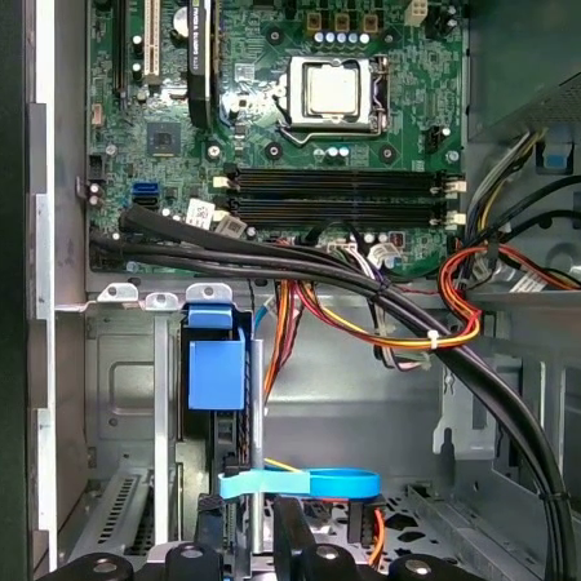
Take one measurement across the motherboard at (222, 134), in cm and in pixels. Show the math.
Physical span ≈ 24.4 cm
Opposite edges: (88, 132), (461, 138)
Span in the image = √((461 − 88)² + (138 − 132)²) = 373 px
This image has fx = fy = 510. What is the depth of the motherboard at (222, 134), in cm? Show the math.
Distance from the camera = focal length × physical span ÷ span in the image = 510 × 24.4 ÷ 373 = 33.4 cm
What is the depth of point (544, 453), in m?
0.22
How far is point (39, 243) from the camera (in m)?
0.18
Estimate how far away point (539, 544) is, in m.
0.26
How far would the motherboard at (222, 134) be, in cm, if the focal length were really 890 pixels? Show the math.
Distance from the camera = focal length × physical span ÷ span in the image = 890 × 24.4 ÷ 373 = 58.2 cm
